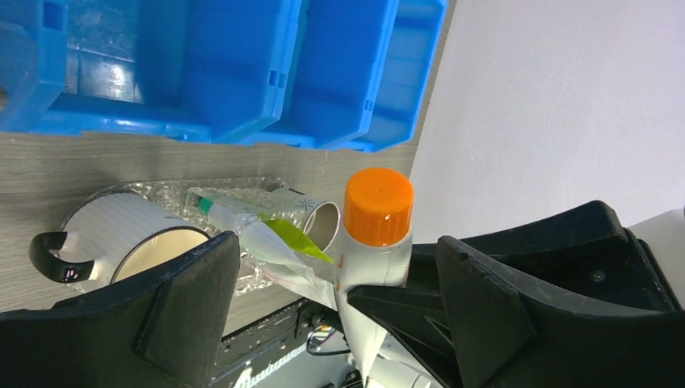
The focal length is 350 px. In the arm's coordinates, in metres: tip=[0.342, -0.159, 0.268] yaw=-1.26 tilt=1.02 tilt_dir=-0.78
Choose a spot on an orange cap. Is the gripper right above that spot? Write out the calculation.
Orange cap: at (379, 193)
Where the gripper would land: (336, 238)
Error right in the picture ≈ 0.003 m
Error up in the picture ≈ 0.025 m
Picture right, in the arm's axes = (cos(yaw), sin(yaw)) = (cos(-1.26), sin(-1.26)) = (0.306, -0.952)
Picture up, in the arm's axes = (-sin(yaw), cos(yaw)) = (0.952, 0.306)
Move = error right × picture right + error up × picture up = 0.003 × (0.306, -0.952) + 0.025 × (0.952, 0.306) = (0.025, 0.005) m
New position = tip + move = (0.342, -0.159) + (0.025, 0.005) = (0.367, -0.154) m
Distance to move = √(0.025² + 0.005²) = 0.025 m
Lined up (within 0.02 m)? 0.025 ≥ 0.02, so no
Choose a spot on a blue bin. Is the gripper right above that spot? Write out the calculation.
Blue bin: at (165, 68)
Where the gripper would land: (336, 238)
Error right in the picture ≈ 0.080 m (measured in the arm's xy plane; from this camera angle, the point appears left of the landing spot)
Error up in the picture ≈ 0.046 m
Picture right, in the arm's axes = (cos(yaw), sin(yaw)) = (cos(-1.26), sin(-1.26)) = (0.306, -0.952)
Picture up, in the arm's axes = (-sin(yaw), cos(yaw)) = (0.952, 0.306)
Move = error right × picture right + error up × picture up = 0.080 × (0.306, -0.952) + 0.046 × (0.952, 0.306) = (0.068, -0.062) m
New position = tip + move = (0.342, -0.159) + (0.068, -0.062) = (0.410, -0.221) m
Distance to move = √(0.068² + (-0.062)²) = 0.092 m
Lined up (within 0.02 m)? 0.092 ≥ 0.02, so no
